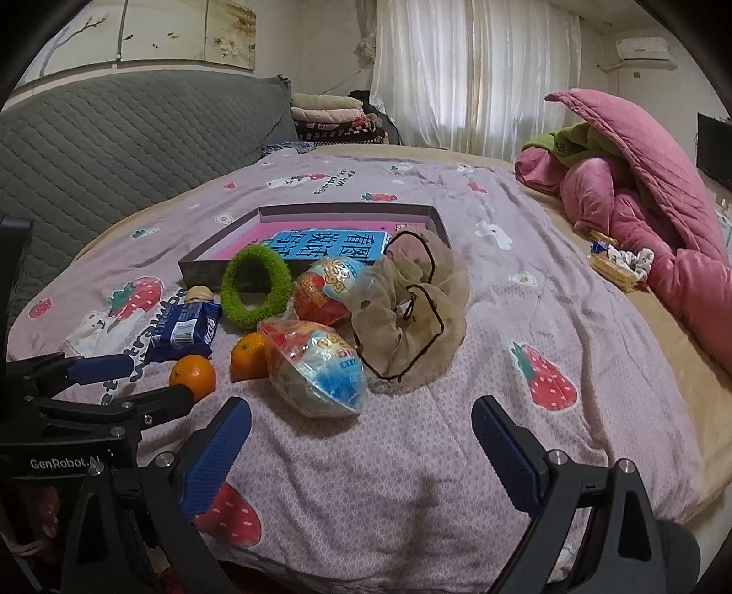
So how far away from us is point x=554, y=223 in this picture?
I'd estimate 50.2 centimetres.
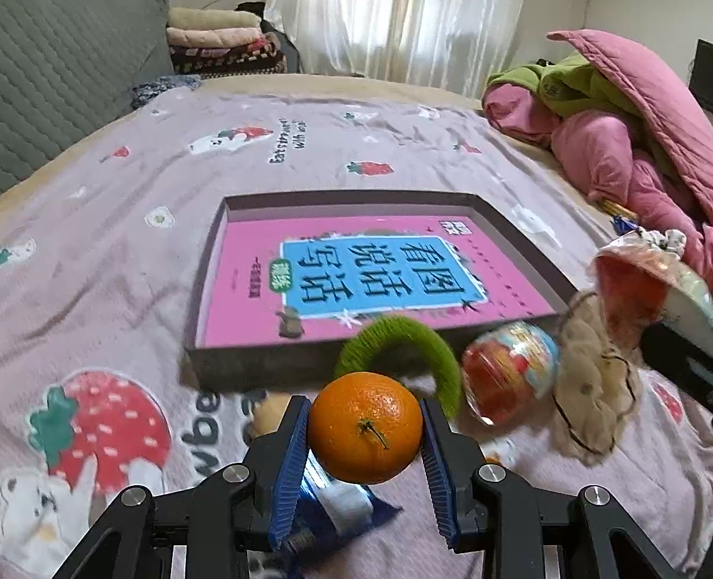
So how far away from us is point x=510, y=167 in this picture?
I'd estimate 61.9 centimetres.
